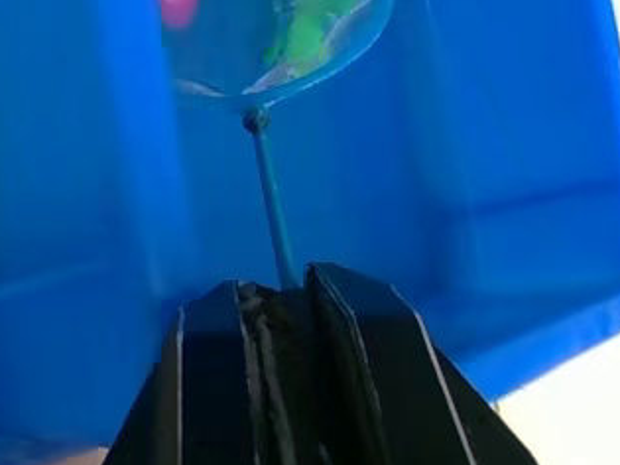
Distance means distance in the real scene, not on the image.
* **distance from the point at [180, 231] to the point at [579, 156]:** 7 inches
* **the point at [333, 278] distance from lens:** 3 inches
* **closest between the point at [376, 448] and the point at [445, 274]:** the point at [376, 448]
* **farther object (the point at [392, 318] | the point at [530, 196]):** the point at [530, 196]
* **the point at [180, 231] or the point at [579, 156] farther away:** the point at [579, 156]
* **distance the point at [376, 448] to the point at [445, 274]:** 8 inches
